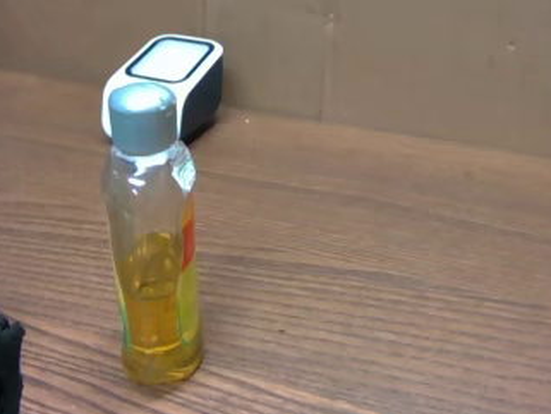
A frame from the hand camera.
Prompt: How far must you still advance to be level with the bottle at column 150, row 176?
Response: Along the tool axis, the bottle at column 150, row 176 sits beyond the tool tip by 16.0 centimetres.

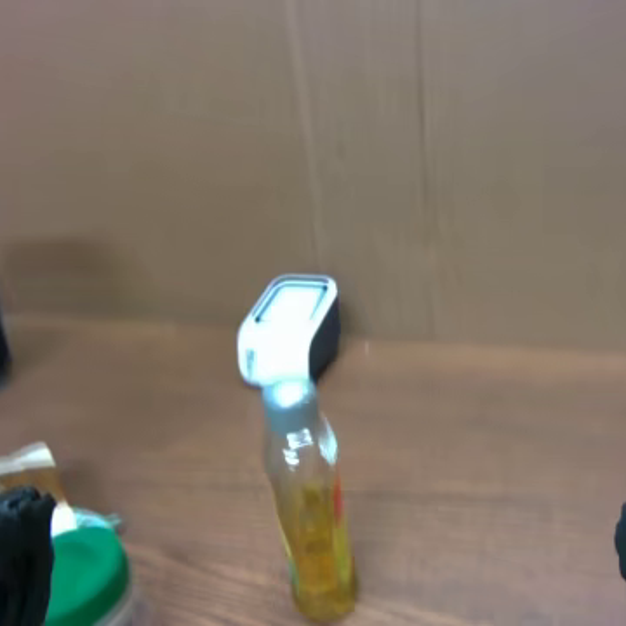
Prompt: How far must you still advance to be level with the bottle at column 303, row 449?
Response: Along the tool axis, the bottle at column 303, row 449 sits beyond the tool tip by 18.9 centimetres.

